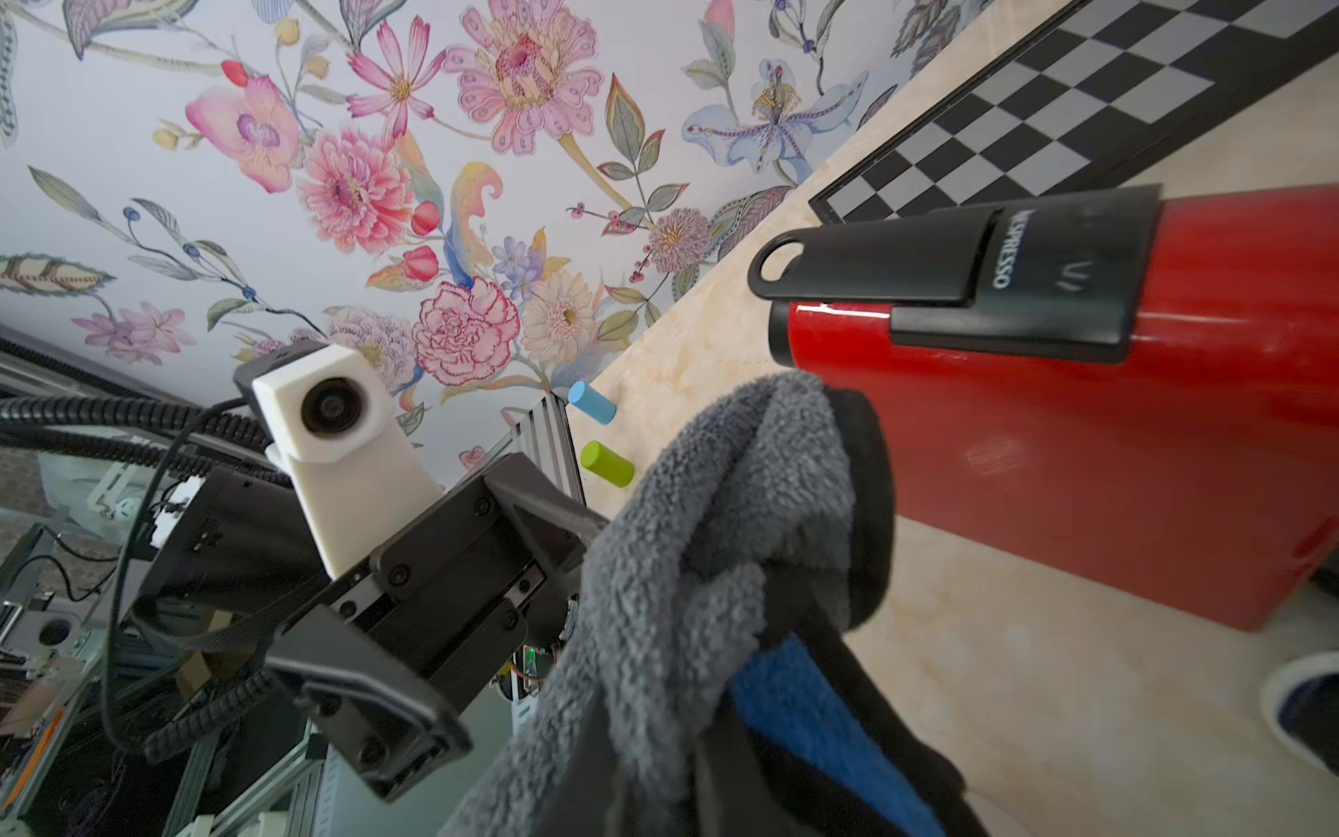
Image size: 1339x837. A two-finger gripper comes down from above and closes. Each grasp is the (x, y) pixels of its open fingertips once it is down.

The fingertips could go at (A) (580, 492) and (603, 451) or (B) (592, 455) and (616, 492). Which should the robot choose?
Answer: B

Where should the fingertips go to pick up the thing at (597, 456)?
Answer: [[598, 487], [621, 445]]

